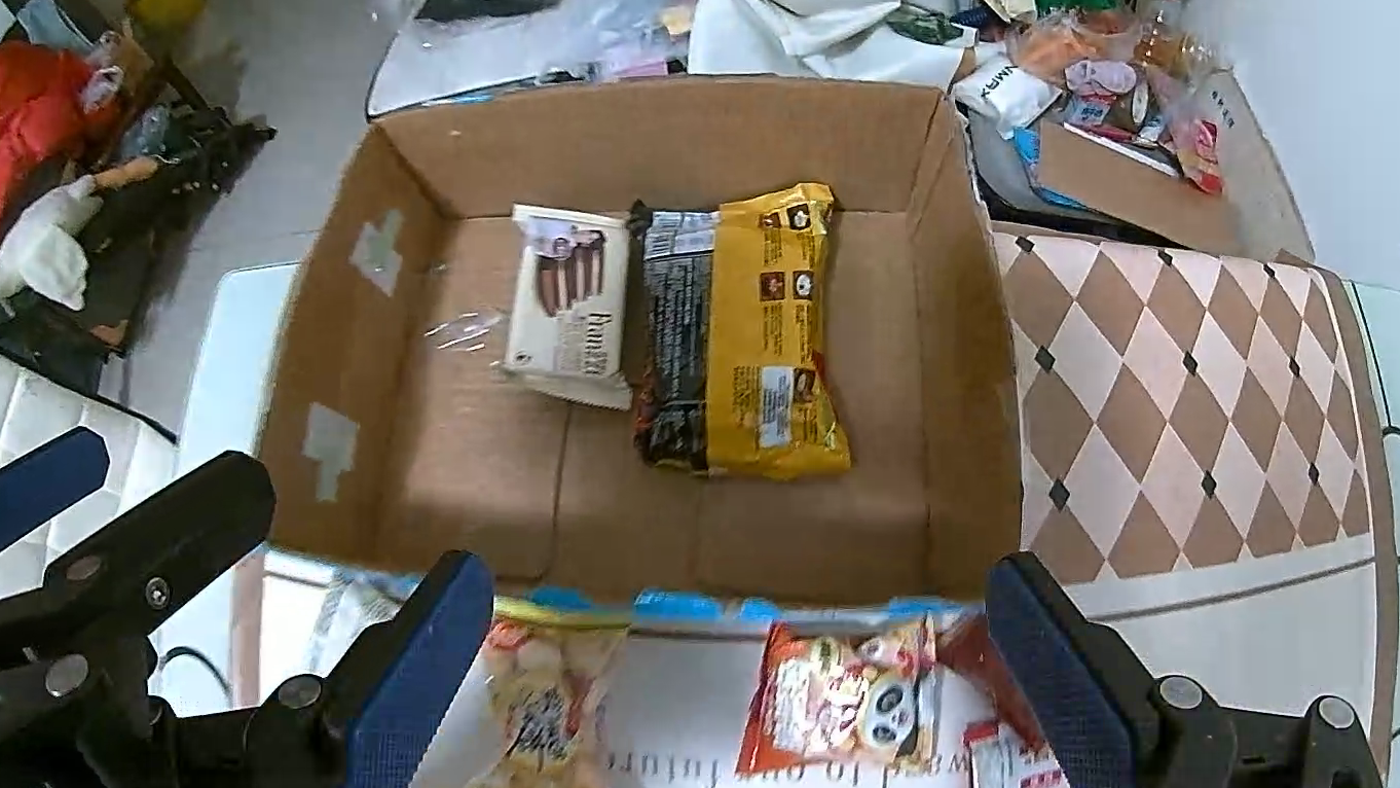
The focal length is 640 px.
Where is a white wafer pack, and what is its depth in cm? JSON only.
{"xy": [572, 301], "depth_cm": 33.0}
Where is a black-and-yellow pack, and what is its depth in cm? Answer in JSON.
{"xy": [741, 341], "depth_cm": 30.6}
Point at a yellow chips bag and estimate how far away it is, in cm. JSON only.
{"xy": [546, 721], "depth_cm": 25.8}
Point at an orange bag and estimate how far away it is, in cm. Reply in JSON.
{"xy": [838, 694], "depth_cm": 25.9}
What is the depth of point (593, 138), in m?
0.326
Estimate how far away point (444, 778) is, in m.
0.272
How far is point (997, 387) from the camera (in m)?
0.235
